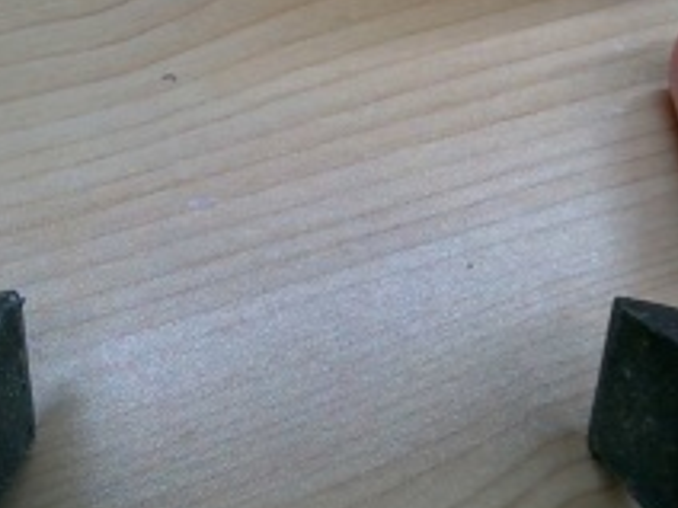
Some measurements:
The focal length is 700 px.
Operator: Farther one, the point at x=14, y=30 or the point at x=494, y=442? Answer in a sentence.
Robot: Looking at the point at x=14, y=30 and the point at x=494, y=442, the one further back is the point at x=14, y=30.
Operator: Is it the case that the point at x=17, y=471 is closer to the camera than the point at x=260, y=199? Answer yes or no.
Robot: yes
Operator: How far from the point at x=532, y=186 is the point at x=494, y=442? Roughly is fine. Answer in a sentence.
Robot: The real-world distance between the point at x=494, y=442 and the point at x=532, y=186 is approximately 48 millimetres.
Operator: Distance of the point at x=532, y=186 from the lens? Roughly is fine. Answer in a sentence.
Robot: The point at x=532, y=186 lies at roughly 129 millimetres from the camera.
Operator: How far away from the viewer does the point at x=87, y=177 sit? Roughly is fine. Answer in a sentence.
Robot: In camera coordinates, the point at x=87, y=177 has a depth of 119 millimetres.
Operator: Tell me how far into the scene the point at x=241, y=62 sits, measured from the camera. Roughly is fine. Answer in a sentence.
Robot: The point at x=241, y=62 lies at roughly 137 millimetres from the camera.
